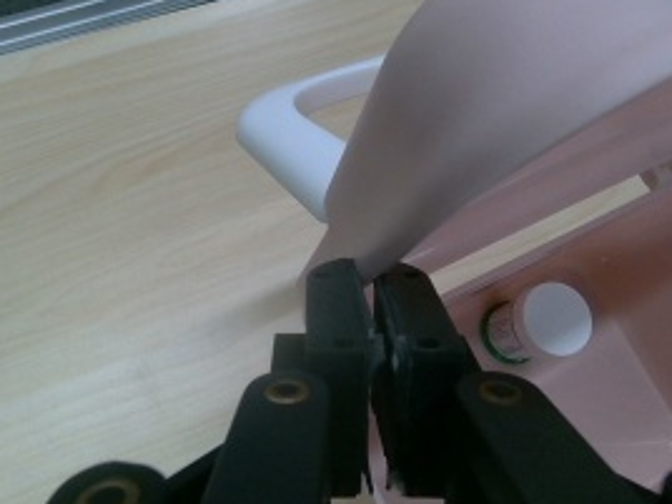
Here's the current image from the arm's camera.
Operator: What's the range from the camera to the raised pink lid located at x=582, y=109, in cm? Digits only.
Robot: 7
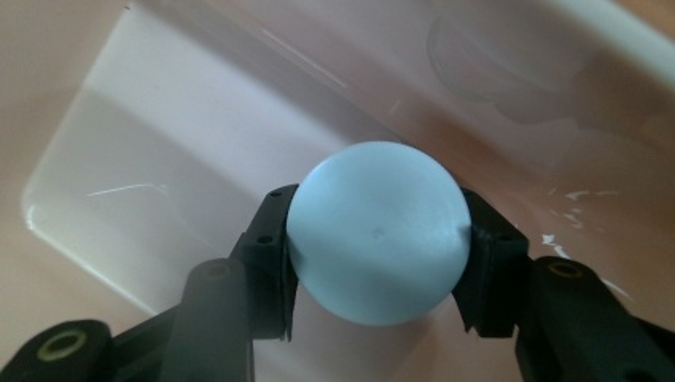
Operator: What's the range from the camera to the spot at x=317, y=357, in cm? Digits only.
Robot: 17
